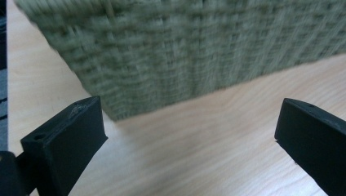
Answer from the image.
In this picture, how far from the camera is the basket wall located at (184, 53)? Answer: That's 12.0 cm.
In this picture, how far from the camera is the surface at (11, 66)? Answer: That's 20.6 cm.
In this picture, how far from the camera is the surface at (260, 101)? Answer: That's 18.2 cm.
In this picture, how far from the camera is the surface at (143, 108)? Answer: That's 16.6 cm.
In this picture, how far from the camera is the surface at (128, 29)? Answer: That's 9.0 cm.
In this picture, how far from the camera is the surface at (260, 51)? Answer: That's 15.1 cm.
